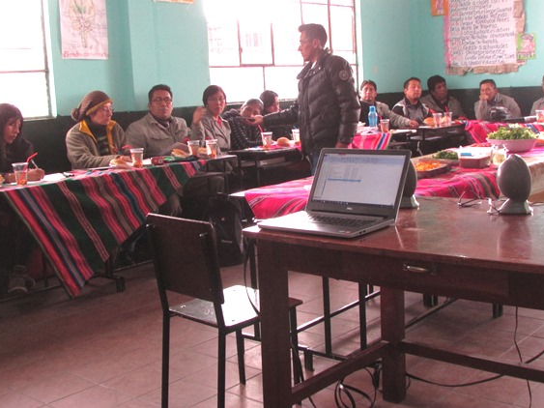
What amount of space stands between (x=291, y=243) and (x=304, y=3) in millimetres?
6355

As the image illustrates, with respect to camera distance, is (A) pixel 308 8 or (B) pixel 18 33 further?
(A) pixel 308 8

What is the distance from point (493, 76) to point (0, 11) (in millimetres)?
5938

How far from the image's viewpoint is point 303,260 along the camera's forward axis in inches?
85.2

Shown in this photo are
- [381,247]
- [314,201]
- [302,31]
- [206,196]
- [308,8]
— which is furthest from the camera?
[308,8]

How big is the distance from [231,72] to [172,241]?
5027 mm

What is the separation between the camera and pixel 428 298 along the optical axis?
12.6 feet

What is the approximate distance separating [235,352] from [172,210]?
6.27 feet

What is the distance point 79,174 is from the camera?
4435mm

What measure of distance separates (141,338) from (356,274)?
5.97 ft

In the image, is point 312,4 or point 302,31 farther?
point 312,4

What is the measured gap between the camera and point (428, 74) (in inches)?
374

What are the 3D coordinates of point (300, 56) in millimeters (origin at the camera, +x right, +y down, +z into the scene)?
(310, -1630, 7989)

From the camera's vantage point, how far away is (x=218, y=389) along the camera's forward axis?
237cm

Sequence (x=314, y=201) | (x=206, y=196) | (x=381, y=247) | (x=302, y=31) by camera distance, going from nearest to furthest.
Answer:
(x=381, y=247), (x=314, y=201), (x=302, y=31), (x=206, y=196)

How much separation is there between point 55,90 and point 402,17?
17.3ft

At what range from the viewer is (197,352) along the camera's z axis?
10.9 feet

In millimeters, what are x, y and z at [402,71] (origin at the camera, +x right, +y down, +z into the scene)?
(1699, -1730, 9410)

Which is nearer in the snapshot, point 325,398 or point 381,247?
point 381,247

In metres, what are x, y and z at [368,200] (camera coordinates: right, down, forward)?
(0.31, -0.01, 2.30)

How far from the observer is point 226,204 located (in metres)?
5.08

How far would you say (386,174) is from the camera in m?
2.28

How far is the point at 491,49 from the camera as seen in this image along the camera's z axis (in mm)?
8818
